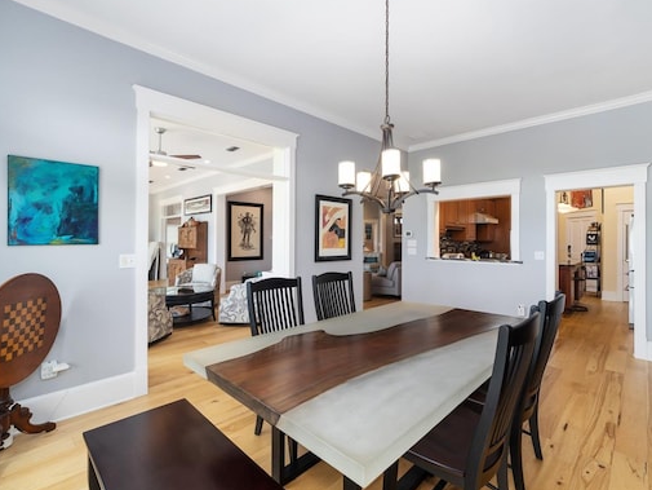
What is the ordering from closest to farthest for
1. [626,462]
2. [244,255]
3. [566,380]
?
[626,462], [566,380], [244,255]

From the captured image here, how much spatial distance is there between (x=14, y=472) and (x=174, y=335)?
2695 millimetres

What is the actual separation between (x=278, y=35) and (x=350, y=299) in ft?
7.22

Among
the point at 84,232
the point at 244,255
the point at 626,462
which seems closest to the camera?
the point at 626,462

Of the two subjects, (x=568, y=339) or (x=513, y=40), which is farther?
(x=568, y=339)

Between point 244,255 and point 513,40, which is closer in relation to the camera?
point 513,40

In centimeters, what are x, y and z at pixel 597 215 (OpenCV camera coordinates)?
(618, -69, 760)

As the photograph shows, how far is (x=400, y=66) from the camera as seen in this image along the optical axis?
3005 mm

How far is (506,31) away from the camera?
97.7 inches

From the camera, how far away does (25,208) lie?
224cm

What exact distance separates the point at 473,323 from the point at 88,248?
9.28ft

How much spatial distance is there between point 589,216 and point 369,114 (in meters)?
6.68

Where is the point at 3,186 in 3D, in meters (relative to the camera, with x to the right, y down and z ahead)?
(-2.09, -0.38, 2.16)

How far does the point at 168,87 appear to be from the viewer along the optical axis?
9.37ft

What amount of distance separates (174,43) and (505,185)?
166 inches

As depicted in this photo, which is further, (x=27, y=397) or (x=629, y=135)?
(x=629, y=135)

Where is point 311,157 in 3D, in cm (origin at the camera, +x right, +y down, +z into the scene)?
(-18, -109, 409)

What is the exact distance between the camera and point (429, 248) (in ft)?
17.4

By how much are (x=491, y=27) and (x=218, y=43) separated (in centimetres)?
212

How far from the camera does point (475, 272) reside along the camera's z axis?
4.83m

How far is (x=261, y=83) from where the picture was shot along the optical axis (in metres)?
3.37

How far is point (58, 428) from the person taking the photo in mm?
2318

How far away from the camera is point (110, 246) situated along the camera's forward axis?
8.53 feet
